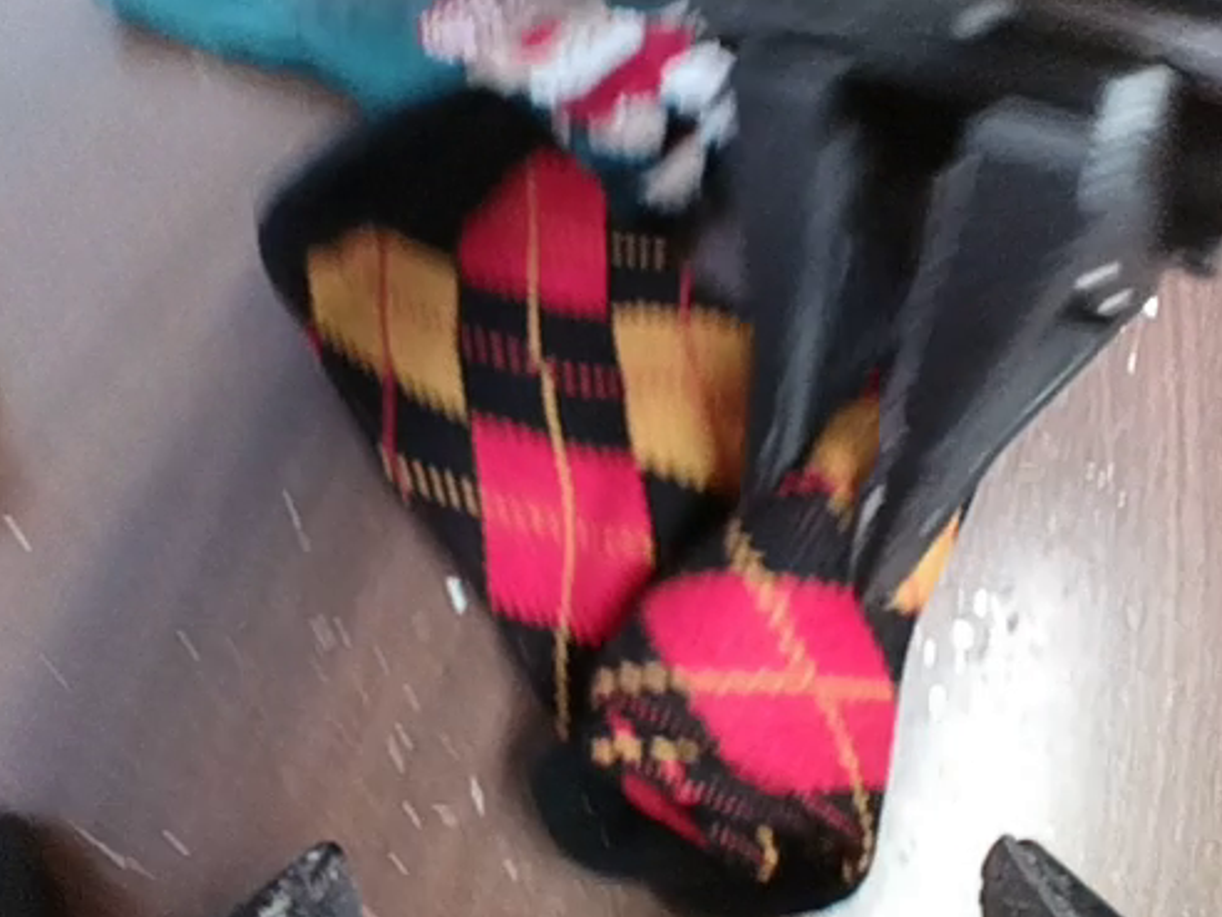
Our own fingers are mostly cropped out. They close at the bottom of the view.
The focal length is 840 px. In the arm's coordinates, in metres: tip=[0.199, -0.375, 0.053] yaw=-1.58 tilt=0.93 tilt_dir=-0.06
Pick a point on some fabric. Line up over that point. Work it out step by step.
Fabric: pixel (527, 356)
Going straight down, the gripper lands at: (655, 888)
Error right in the picture ≈ -0.027 m
Error up in the picture ≈ 0.102 m
Picture right, in the arm's axes = (cos(yaw), sin(yaw)) = (cos(-1.58), sin(-1.58)) = (-0.009, -1.000)
Picture up, in the arm's axes = (-sin(yaw), cos(yaw)) = (1.000, -0.009)
Move = error right × picture right + error up × picture up = -0.027 × (-0.009, -1.000) + 0.102 × (1.000, -0.009) = (0.102, 0.026) m
New position = tip + move = (0.199, -0.375) + (0.102, 0.026) = (0.301, -0.349) m
Distance to move = √(0.102² + 0.026²) = 0.105 m
Lined up before the move (within 0.02 m)? 0.105 ≥ 0.02, so no
